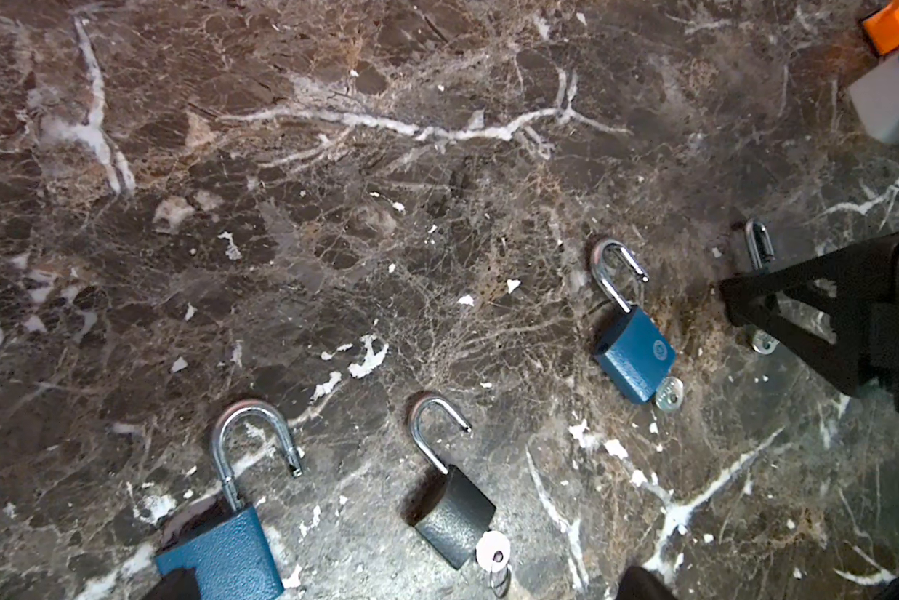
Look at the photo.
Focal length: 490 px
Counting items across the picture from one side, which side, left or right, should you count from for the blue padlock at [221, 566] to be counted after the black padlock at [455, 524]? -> Right
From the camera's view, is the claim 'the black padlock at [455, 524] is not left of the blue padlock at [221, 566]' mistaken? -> No
